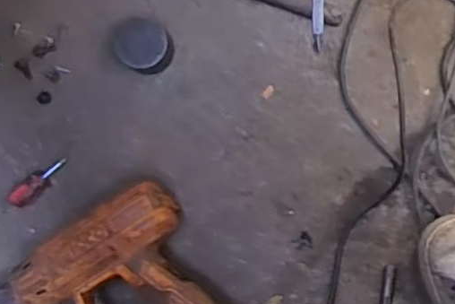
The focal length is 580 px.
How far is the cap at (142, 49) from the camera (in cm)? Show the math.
Edge pixels: (109, 44), (174, 44)
Physical span ~ 7.4 cm
Apparent span = 174 - 109 = 65 px
Distance from the camera = focal length * physical span / apparent span = 580 * 7.4 / 65 = 66.0 cm
